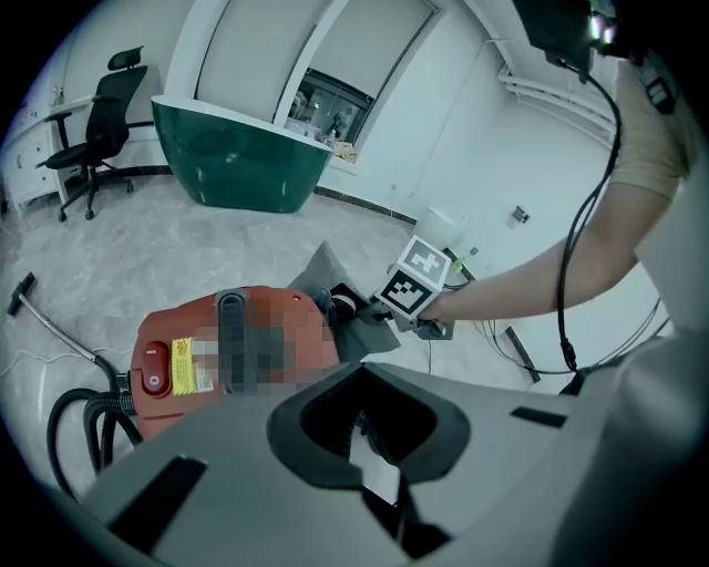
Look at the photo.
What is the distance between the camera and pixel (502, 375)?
104.6 cm
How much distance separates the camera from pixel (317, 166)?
96.1 cm
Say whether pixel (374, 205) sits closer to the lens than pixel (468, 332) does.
No
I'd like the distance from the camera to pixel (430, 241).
195.7 cm
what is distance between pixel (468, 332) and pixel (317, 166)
168.1 cm
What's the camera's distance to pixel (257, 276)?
71.4 cm
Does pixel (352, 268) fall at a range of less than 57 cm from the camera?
No
